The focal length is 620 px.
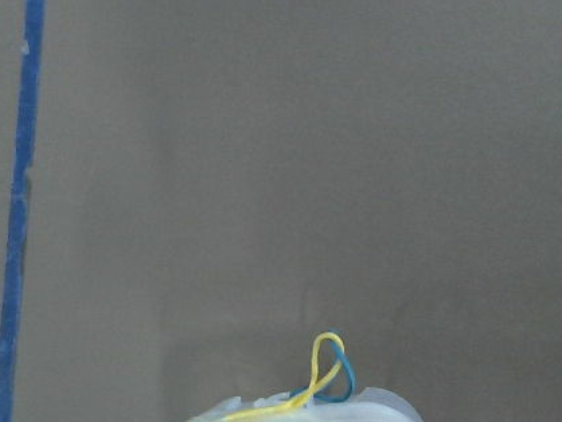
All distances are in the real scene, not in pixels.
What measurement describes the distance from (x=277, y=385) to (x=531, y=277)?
111 millimetres

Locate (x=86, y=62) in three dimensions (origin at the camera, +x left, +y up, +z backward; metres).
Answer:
(0.090, 0.069, -0.285)

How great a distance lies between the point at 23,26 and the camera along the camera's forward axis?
11.53 inches

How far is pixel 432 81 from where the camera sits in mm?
253

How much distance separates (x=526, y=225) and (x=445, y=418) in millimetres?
82

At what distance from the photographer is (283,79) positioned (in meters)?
0.27

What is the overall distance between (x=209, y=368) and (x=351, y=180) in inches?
3.99

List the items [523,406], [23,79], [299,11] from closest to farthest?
[523,406] → [299,11] → [23,79]

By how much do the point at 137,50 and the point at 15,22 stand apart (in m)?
0.07

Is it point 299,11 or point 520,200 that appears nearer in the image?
point 520,200

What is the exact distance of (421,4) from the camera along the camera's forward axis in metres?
0.26

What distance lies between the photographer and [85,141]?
0.28 m

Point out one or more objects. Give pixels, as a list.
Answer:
- yellow band (322,383)

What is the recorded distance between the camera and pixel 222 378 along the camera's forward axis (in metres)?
0.27

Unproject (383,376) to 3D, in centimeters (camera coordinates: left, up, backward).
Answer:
(-4.1, -6.7, -25.2)

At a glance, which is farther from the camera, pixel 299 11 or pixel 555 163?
pixel 299 11

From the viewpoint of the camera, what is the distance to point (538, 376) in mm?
241

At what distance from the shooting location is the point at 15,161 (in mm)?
291
